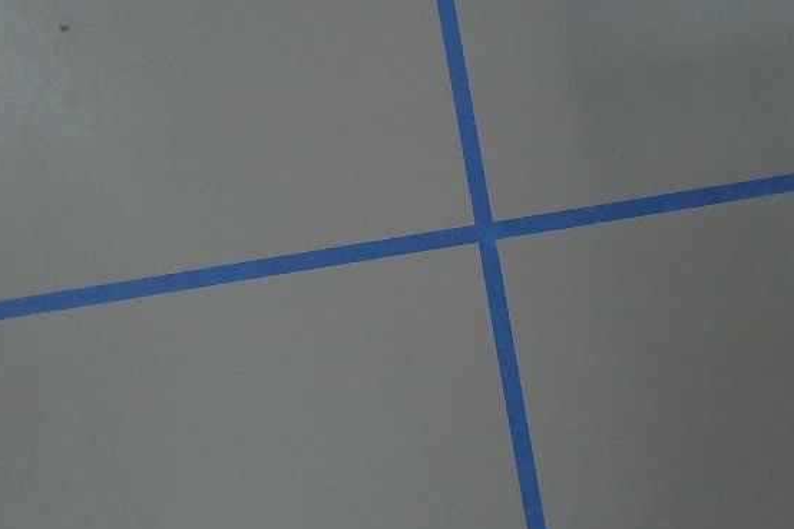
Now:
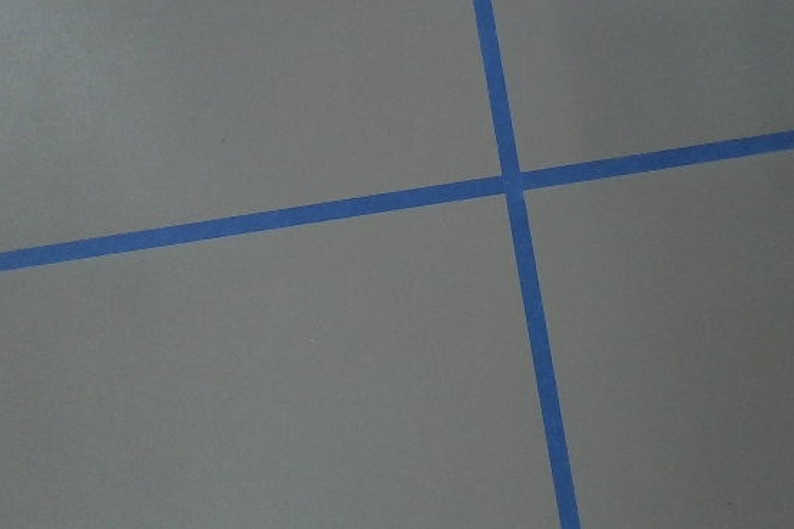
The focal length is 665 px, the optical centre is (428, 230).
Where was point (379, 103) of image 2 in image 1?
[355, 156]
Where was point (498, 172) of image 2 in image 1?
[471, 222]
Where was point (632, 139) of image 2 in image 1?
[602, 190]
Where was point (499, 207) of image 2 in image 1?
[472, 255]
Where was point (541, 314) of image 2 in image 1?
[514, 361]
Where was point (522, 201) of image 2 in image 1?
[495, 249]
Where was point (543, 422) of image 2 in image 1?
[517, 468]
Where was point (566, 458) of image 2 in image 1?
[540, 503]
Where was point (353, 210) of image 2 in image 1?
[330, 260]
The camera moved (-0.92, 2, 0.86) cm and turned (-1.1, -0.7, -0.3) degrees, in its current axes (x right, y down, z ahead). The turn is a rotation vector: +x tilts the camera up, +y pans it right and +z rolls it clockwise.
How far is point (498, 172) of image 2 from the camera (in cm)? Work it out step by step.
In image 1: (471, 222)
Lens distortion: small
With the camera's turn undone = (471, 222) rotated by (1.1, 0.7, 0.3) degrees = (479, 209)
Disparity in y = 209 - 172 = 37 px
Pixels from centre = 209 - 230 = -21 px
Depth = (focal length × move down - pixels from centre × move ahead) / disparity = (665 × 2 - (-21) × 0.86) / 37 = (1330 - (-18.06)) / 37 = 1348.06 / 37 = 36.4 cm
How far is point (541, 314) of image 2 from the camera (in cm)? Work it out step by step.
In image 1: (514, 361)
Lens distortion: small
With the camera's turn undone = (514, 361) rotated by (1.1, 0.7, 0.3) degrees = (521, 348)
Disparity in y = 348 - 314 = 34 px
Pixels from centre = 348 - 230 = 118 px
Depth = (focal length × move down - pixels from centre × move ahead) / disparity = (665 × 2 - 118 × 0.86) / 34 = (1330 - 101.48) / 34 = 1228.52 / 34 = 36.1 cm
